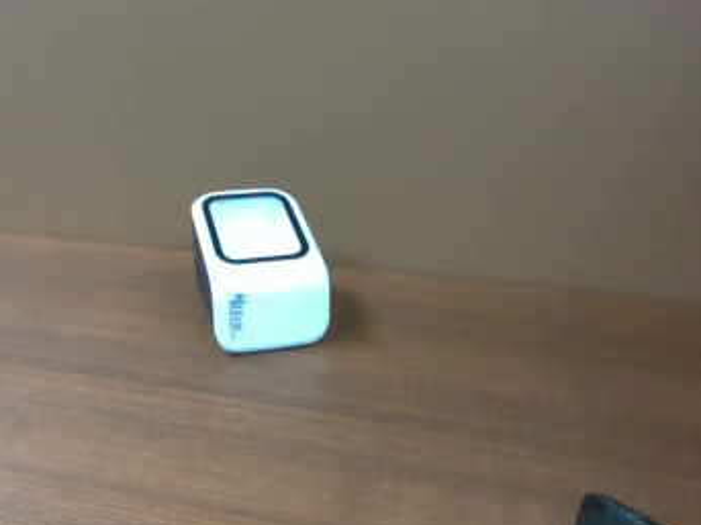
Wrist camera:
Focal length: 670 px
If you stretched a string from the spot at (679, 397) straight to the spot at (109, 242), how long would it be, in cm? 51.8
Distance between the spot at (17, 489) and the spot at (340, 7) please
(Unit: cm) 43.1
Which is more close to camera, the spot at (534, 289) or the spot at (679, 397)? spot at (679, 397)
